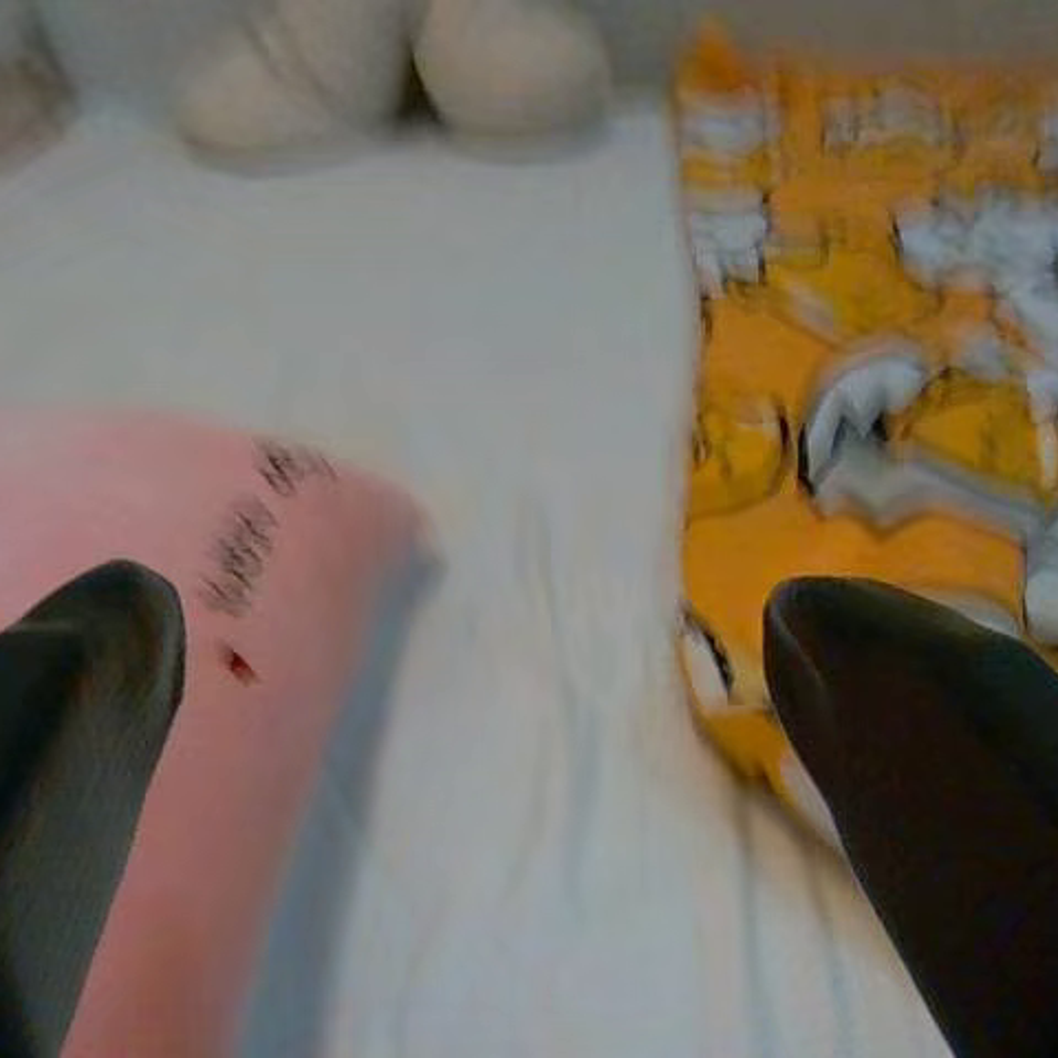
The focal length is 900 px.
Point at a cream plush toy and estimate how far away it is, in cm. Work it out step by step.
Pixel: (309, 71)
Opposite edges: (183, 86), (605, 54)
Span in pixels = √((605 − 183)² + (86 − 54)²) = 423 px
Real span ≈ 44.4 cm
Distance from the camera = focal length × real span ÷ span in pixels = 900 × 44.4 ÷ 423 = 94.5 cm
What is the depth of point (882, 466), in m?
0.43
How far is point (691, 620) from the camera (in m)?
0.38
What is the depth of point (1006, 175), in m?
0.74
